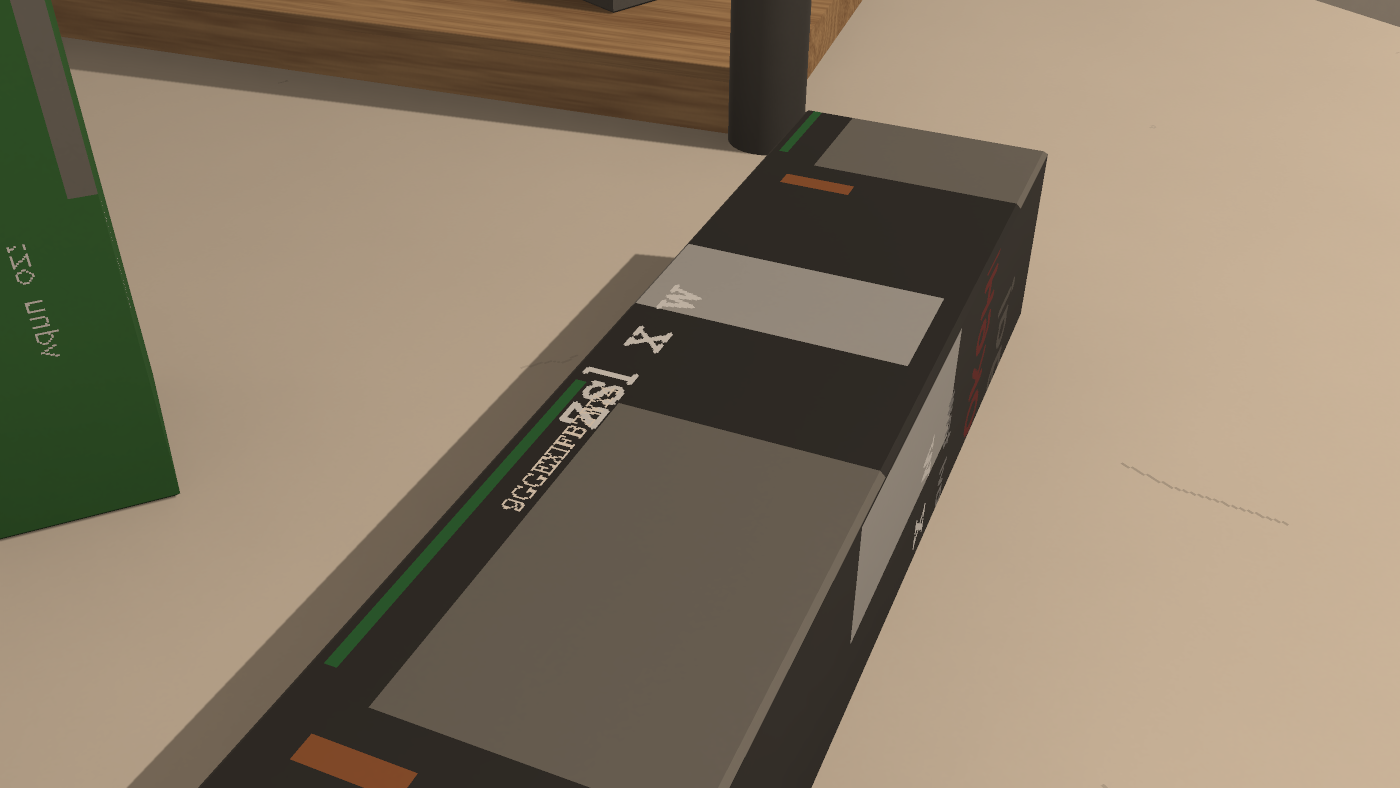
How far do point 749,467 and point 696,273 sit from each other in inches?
1.97

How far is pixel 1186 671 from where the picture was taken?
19.5cm

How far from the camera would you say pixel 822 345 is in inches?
7.79

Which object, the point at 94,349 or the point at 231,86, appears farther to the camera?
the point at 231,86

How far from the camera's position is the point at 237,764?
0.442 feet

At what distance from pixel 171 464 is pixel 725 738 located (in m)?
0.125

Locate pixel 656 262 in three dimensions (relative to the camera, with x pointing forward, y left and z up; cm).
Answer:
(29.2, 0.9, 2.8)

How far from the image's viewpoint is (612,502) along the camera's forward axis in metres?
0.168

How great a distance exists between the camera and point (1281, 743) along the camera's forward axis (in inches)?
7.27

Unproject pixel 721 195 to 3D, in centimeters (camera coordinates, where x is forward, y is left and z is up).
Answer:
(31.8, -0.5, 4.7)

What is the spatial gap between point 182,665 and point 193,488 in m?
0.042

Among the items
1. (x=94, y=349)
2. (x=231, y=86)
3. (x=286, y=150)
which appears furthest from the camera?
(x=231, y=86)

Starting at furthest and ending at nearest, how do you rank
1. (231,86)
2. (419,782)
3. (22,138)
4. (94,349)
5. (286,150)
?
1. (231,86)
2. (286,150)
3. (94,349)
4. (22,138)
5. (419,782)

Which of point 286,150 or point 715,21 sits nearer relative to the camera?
point 286,150

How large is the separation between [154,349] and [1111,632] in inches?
7.21

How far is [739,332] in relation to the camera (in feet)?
0.658

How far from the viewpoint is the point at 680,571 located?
158 millimetres

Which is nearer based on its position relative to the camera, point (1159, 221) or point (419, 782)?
point (419, 782)

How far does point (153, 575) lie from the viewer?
21.0 cm

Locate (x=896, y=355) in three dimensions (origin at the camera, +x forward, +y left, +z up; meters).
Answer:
(0.196, -0.028, 0.006)

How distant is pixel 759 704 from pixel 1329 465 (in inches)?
5.55

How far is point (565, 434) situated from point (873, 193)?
0.086m

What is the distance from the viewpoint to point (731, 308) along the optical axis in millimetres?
206
